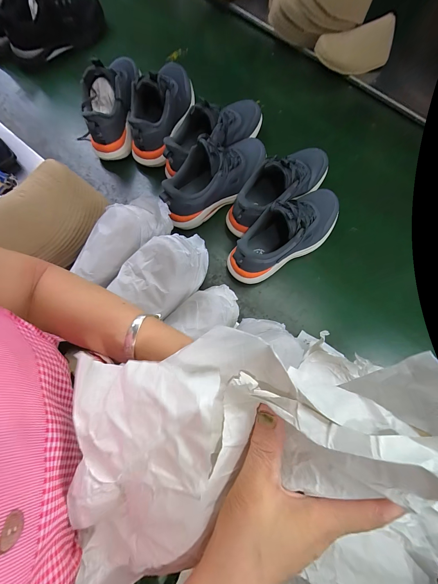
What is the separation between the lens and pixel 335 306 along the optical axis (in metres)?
0.57

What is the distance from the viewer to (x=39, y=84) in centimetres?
81.1

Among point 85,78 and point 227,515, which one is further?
point 85,78

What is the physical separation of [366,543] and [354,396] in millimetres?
433

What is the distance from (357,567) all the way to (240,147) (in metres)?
0.80

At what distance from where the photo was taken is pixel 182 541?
18.3 cm

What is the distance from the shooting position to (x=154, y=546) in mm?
198

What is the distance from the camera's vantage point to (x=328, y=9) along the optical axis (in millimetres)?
610

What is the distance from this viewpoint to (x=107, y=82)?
0.60m

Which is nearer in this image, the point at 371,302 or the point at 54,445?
the point at 54,445

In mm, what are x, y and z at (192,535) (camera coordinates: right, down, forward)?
(-19, 174, 182)

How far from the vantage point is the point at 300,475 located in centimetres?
17.3

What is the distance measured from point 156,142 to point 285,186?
0.33 metres

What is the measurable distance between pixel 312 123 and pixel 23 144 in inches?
31.22

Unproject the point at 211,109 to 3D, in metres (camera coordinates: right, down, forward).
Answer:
(-0.017, -0.388, 0.542)

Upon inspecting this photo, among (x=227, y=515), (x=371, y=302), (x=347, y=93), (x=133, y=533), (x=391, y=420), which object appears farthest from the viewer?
(x=347, y=93)

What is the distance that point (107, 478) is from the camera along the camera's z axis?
17.3 cm

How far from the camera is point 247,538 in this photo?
0.507 feet

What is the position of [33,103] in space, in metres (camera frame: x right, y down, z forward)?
(-0.580, -0.587, 0.796)

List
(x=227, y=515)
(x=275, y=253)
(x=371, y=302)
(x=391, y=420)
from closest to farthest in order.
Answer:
1. (x=391, y=420)
2. (x=227, y=515)
3. (x=275, y=253)
4. (x=371, y=302)

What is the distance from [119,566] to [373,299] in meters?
0.61

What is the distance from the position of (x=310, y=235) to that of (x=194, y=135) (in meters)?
0.34

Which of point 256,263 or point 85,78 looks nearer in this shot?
point 256,263
